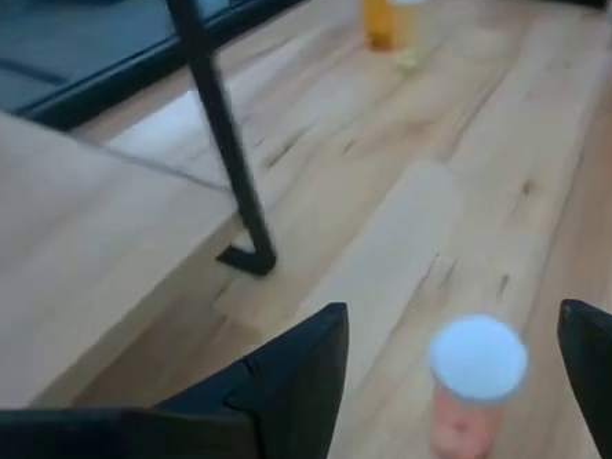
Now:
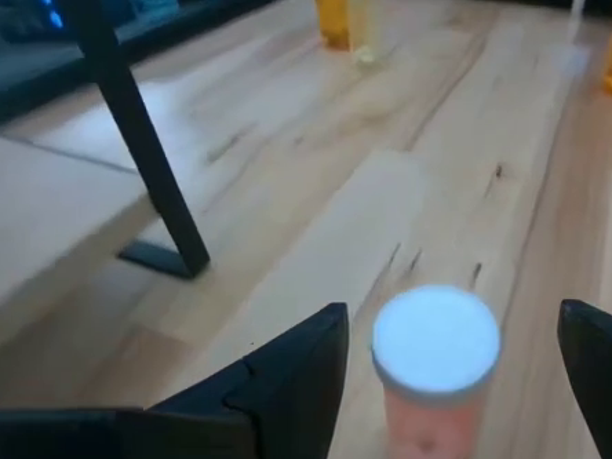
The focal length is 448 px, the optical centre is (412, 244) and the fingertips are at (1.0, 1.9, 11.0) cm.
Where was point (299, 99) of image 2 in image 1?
[347, 103]
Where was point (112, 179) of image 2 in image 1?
[205, 198]
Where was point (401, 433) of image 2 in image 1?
[446, 419]
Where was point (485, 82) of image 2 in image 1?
[521, 89]
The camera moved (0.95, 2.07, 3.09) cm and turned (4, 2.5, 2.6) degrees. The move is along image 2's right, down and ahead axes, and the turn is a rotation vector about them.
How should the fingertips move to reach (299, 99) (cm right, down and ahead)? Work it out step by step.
Match in image 1: (347, 103)
Lens distortion: small
Without the rotation = (347, 103) rotated by (-4, -2.5, -2.6) degrees = (323, 139)
Shift in y = 139 - 99 = 40 px
Pixels from centre = 139 - 244 = -105 px
Depth = (focal length · move down - pixels from centre · move ahead) / shift = (448 · 2.07 - (-105) · 3.09) / 40 = (927.36 - (-324.45)) / 40 = 1251.81 / 40 = 31.3 cm
Right of the camera = (x - centre x) · depth / focal length = (299 - 412) · 31.3 / 448 = -7.9 cm
Down from the camera = (y - centre y) · depth / focal length = (99 - 244) · 31.3 / 448 = -10.1 cm
Offset = (right, down, depth) - fingertips = (-7.9, -10.1, 31.3) - (1.0, 1.9, 11.0) = (-8.9, -12.0, 20.3) cm
Between the fingers? no
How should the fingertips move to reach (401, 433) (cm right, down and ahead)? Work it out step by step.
Match in image 1: (446, 419)
Lens distortion: small
Without the rotation = (446, 419) rotated by (-4, -2.5, -2.6) degrees = (436, 454)
Shift in x = 436 - 401 = 35 px
Pixels from centre = 436 - 412 = 24 px
Depth = (focal length · move right - pixels from centre · move ahead) / shift = (448 · 0.95 - 24 · 3.09) / 35 = (425.6 - 74.16) / 35 = 351.44 / 35 = 10.0 cm
Right of the camera = (x - centre x) · depth / focal length = (401 - 412) · 10.0 / 448 = -0.2 cm
Down from the camera = (y - centre y) · depth / focal length = (433 - 244) · 10.0 / 448 = 4.2 cm
Offset = (right, down, depth) - fingertips = (-0.2, 4.2, 10.0) - (1.0, 1.9, 11.0) = (-1.2, 2.3, -1.0) cm
Between the fingers? no
